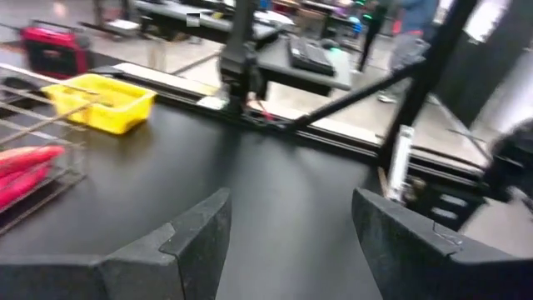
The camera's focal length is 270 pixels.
[request] The carrot at (19, 158) sits on which side of the fingers, left or right?
A: right
B: left
[reply] B
[request] How far forward of the tool tip is the carrot at (19, 158), along the tool axis?
A: 140 mm
B: 212 mm
[reply] B
